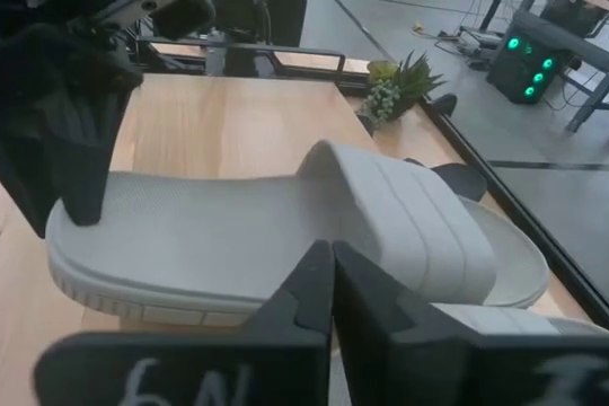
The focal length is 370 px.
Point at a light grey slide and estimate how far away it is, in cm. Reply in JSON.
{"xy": [196, 244], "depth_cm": 17.4}
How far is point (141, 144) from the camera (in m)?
0.266
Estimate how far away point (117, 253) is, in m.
0.158
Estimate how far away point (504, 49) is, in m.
3.291
